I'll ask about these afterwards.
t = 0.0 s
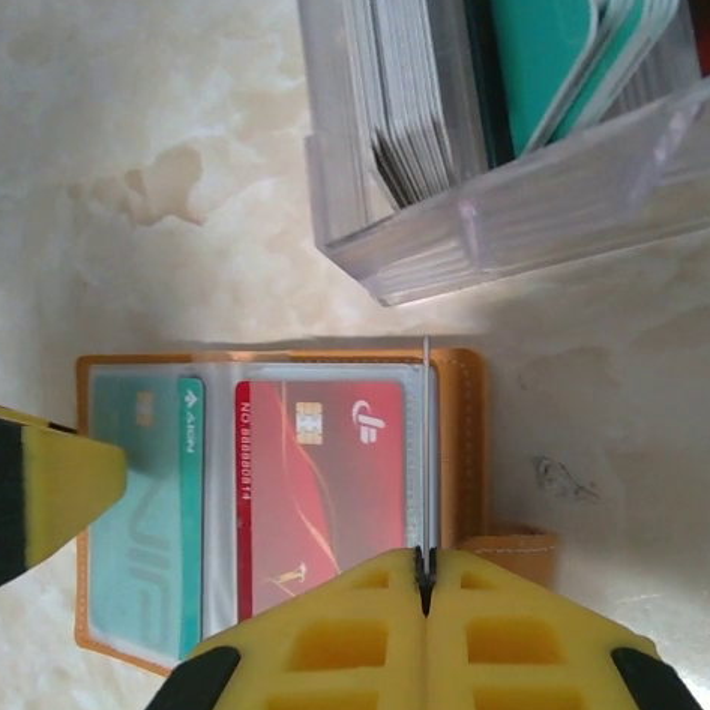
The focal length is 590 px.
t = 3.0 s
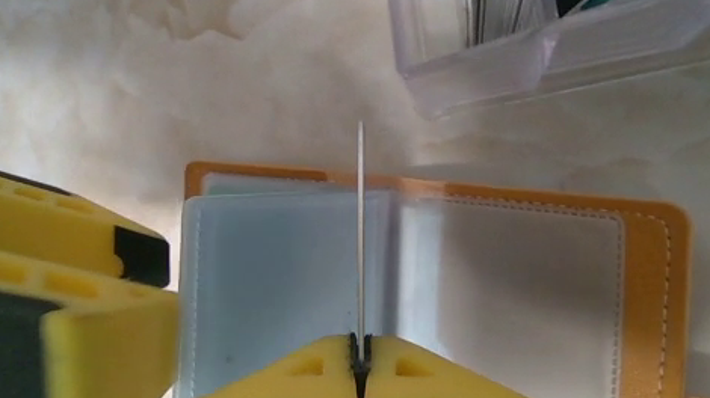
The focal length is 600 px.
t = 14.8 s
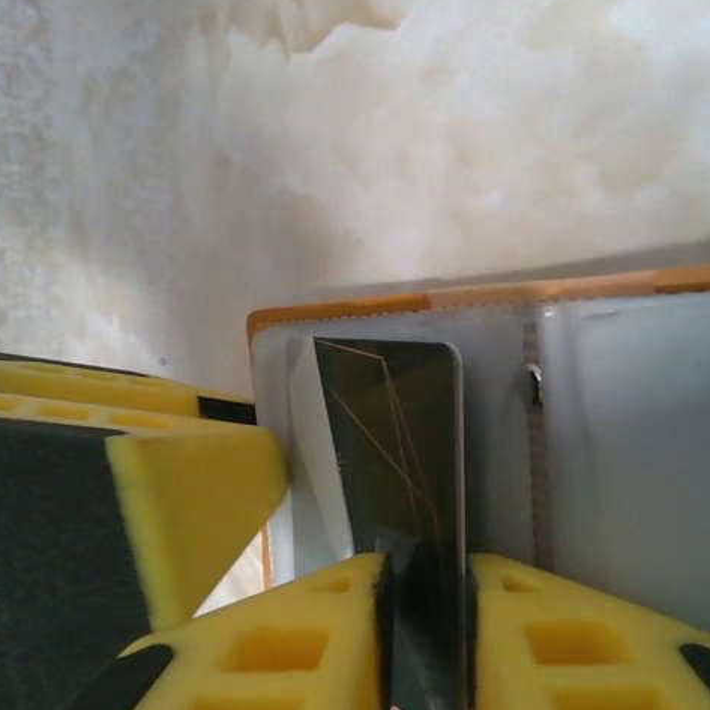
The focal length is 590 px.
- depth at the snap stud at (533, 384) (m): 0.087
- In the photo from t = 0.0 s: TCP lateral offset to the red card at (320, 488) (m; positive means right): -0.027
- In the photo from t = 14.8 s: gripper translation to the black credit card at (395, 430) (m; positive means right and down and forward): -0.006, -0.019, 0.016
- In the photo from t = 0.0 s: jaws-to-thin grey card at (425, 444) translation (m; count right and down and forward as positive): 0.000, -0.001, 0.037
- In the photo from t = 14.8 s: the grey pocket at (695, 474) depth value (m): 0.073
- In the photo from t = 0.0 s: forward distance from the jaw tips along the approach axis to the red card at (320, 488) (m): 0.054
